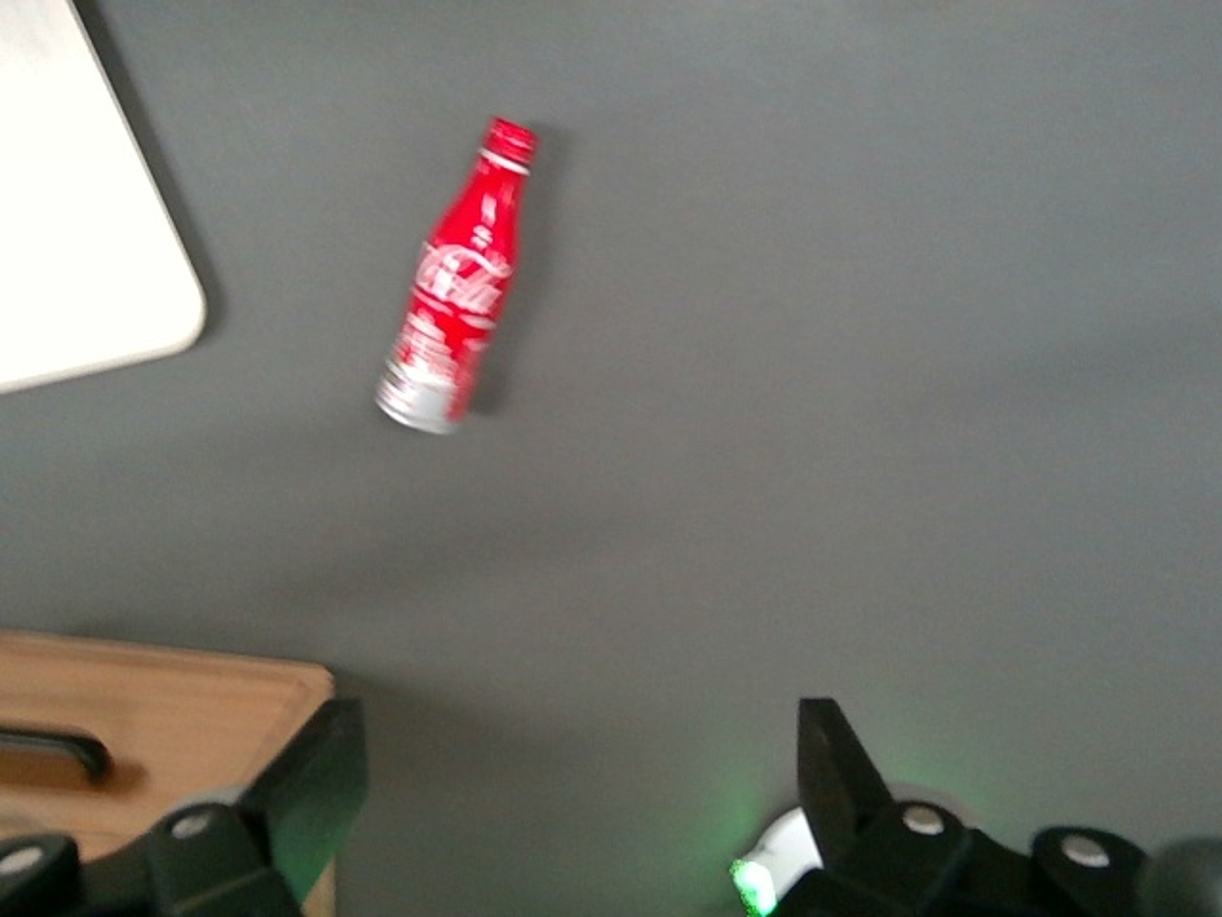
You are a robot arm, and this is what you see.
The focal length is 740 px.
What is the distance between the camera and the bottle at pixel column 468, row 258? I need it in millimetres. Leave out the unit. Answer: 415
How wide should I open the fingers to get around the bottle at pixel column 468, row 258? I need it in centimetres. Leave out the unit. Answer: 5.1
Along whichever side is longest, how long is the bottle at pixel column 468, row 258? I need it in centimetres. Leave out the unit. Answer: 18.5
